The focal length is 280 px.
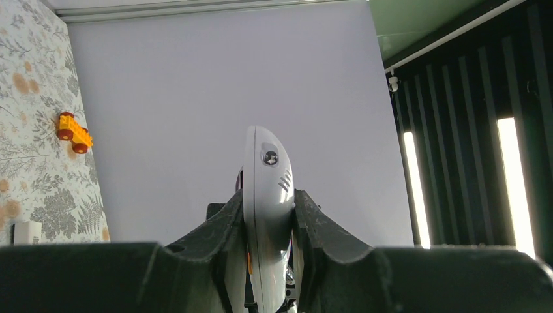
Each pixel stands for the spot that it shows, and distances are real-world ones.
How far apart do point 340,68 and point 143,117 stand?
2.091 ft

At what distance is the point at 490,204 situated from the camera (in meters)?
1.82

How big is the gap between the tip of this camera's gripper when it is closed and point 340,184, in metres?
0.80

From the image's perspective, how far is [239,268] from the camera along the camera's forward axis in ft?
0.31

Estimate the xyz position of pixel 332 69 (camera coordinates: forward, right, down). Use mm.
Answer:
(927, 180, -298)

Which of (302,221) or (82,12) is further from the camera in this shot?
(82,12)

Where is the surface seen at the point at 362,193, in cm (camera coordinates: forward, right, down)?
(93.7, 28.2, 11.3)

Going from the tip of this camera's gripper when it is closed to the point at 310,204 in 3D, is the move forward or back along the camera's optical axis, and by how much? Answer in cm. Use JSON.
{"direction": "back", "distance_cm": 3.1}

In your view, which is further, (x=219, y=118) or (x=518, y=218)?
(x=518, y=218)

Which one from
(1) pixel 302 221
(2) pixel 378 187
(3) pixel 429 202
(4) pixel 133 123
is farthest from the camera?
(3) pixel 429 202

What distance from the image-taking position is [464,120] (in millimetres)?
1948

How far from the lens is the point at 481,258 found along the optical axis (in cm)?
3.3

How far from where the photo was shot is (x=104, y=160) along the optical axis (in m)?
0.79

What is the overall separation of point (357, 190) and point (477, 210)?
5.036 feet

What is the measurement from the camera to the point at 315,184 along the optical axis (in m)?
0.91

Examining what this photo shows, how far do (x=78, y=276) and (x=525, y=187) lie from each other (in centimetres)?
211.2

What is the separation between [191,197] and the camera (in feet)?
2.75

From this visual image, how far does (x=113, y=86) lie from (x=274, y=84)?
47.5 cm

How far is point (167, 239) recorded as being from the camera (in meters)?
0.82

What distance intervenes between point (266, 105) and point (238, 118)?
97 millimetres

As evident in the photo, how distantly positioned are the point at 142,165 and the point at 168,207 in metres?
0.14

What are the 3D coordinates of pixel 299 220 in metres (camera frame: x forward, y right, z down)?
(0.102, 0.008, 0.022)

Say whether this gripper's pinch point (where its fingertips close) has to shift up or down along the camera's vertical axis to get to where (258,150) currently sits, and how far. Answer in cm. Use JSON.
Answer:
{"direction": "up", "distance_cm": 2.2}

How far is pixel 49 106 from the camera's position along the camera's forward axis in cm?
60.1

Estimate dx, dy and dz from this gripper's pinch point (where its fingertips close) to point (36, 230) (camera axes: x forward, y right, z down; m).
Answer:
(0.302, -0.392, 0.097)

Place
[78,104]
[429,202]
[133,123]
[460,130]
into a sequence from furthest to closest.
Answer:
[429,202] → [460,130] → [133,123] → [78,104]

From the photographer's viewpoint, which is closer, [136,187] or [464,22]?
[136,187]
